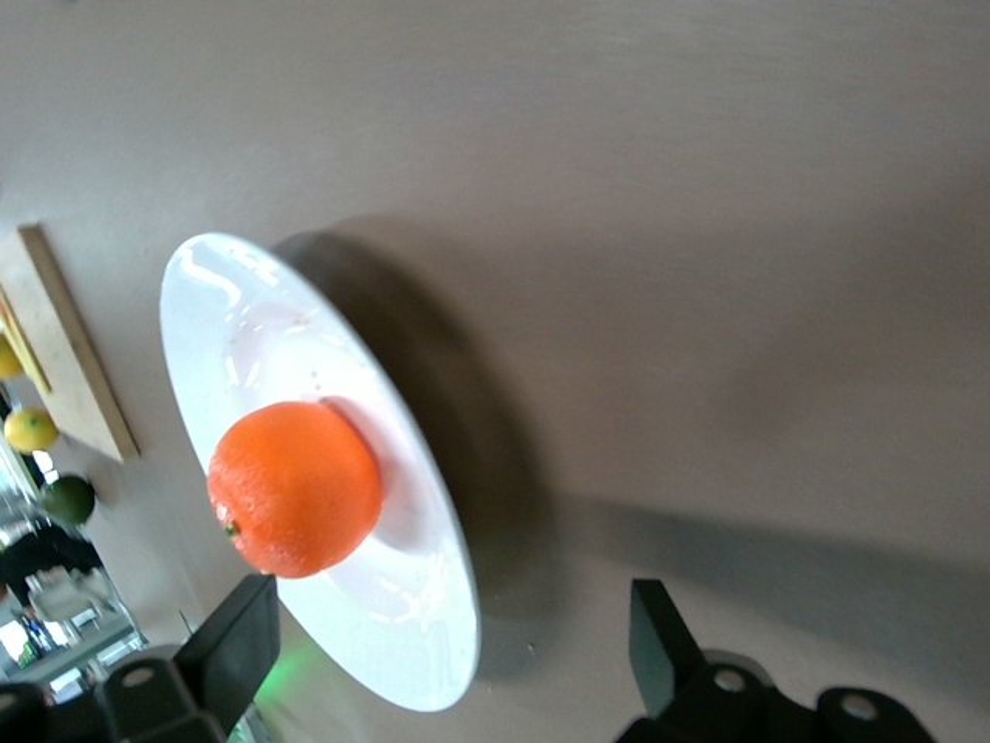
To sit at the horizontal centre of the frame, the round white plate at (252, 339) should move right.
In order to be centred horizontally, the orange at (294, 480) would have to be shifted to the right.
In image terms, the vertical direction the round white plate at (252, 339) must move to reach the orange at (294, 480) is down.
